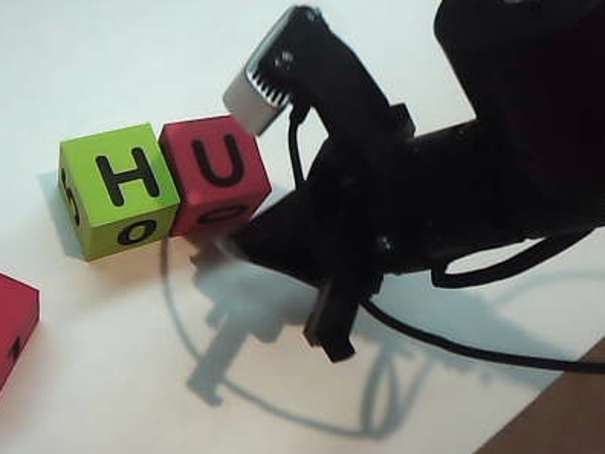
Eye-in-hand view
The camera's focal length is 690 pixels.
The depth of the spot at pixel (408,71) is 20.8 inches.
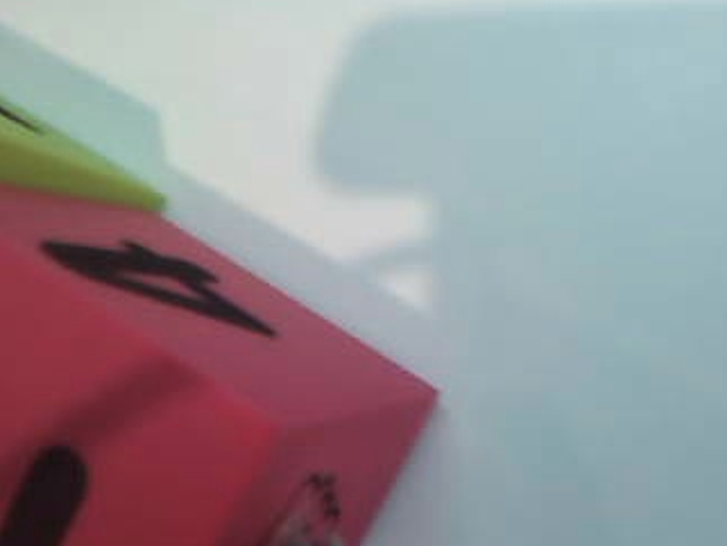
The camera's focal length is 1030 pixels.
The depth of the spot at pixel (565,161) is 5.5 inches.
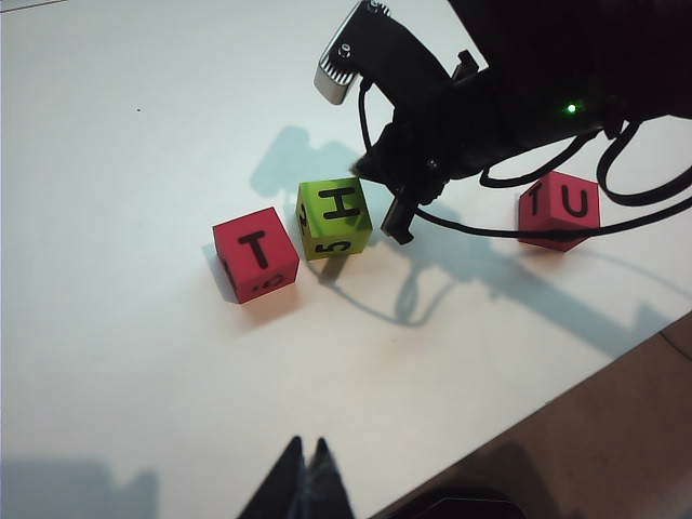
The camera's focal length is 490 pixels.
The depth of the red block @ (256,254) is 14.6 inches.
